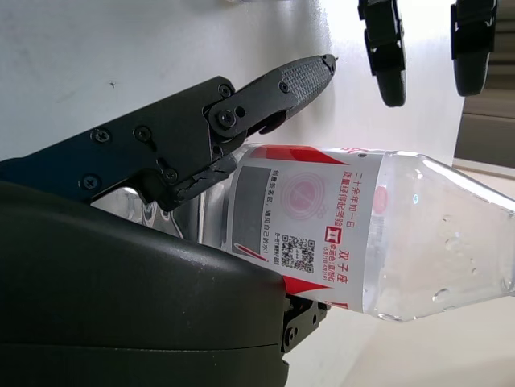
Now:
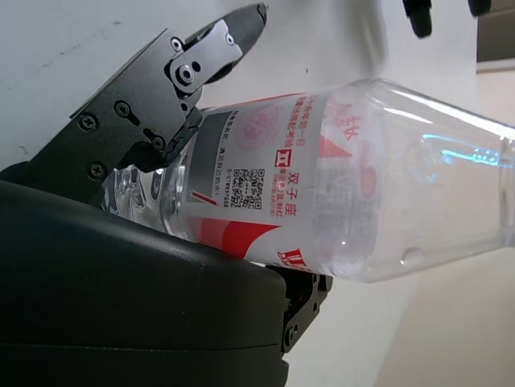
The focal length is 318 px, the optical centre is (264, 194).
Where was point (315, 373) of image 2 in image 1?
out of view
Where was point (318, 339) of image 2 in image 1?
out of view
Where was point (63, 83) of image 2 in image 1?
out of view
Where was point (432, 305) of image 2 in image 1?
out of view
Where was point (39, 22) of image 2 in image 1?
out of view
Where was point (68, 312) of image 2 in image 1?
on the gripper
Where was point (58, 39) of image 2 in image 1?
out of view
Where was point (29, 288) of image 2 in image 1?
on the gripper
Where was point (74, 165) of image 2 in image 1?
on the gripper
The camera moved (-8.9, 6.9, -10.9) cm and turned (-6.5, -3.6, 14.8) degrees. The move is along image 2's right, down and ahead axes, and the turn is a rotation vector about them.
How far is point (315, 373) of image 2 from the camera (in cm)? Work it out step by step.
In image 1: out of view, so can't triangulate
Depth ≈ 38.1 cm
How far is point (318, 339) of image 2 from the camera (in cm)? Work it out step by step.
In image 1: out of view, so can't triangulate
Depth ≈ 36.9 cm
